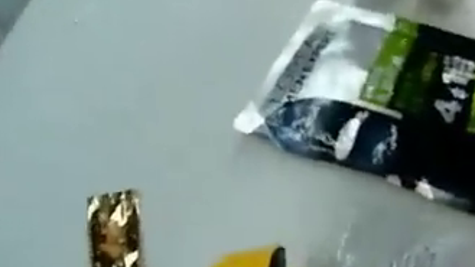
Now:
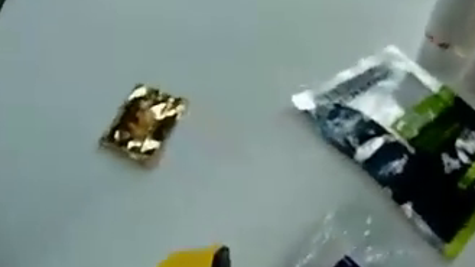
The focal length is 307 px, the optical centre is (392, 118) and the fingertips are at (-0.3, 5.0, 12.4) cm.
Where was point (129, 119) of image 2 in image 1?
[99, 241]
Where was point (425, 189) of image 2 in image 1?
[433, 155]
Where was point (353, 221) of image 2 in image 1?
[372, 233]
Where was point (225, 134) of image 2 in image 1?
[190, 205]
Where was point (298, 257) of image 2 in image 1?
out of view
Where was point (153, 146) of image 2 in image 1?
[134, 258]
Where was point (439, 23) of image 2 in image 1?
out of view
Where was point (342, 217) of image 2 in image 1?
[359, 234]
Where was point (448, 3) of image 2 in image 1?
out of view
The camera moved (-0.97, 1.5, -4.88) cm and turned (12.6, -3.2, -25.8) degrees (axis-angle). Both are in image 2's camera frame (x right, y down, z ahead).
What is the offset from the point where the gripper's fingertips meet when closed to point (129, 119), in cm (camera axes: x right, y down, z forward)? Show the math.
Match in image 1: (99, 241)
Lens distortion: too large to triangulate
Depth by eye ~ 16.9 cm
Right of the camera ~ -20.0 cm
Down from the camera ~ 0.1 cm
Offset = (right, down, depth) - fingertips = (-20.0, 0.1, 16.9) - (-0.3, 5.0, 12.4) = (-19.7, -4.9, 4.5) cm
Would the fingertips close on that exact spot? no
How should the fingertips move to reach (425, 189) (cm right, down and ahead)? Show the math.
Match in image 1: (433, 155)
Lens distortion: small
Without the rotation = (433, 155) rotated by (-12.6, 3.2, 25.8) degrees = (416, 244)
Parallax in y = 244 - 189 = 55 px
Pixels from centre = 244 - 118 = 126 px
Depth = (focal length * move down - pixels from centre * move ahead) / parallax = (307 * 1.5 - 126 * (-4.88)) / 55 = (460.5 - (-614.88)) / 55 = 1075.38 / 55 = 19.6 cm
Right of the camera ~ 2.2 cm
Down from the camera ~ 4.7 cm
Offset = (right, down, depth) - fingertips = (2.2, 4.7, 19.6) - (-0.3, 5.0, 12.4) = (2.5, -0.3, 7.2) cm
Would the fingertips close on that exact spot? no
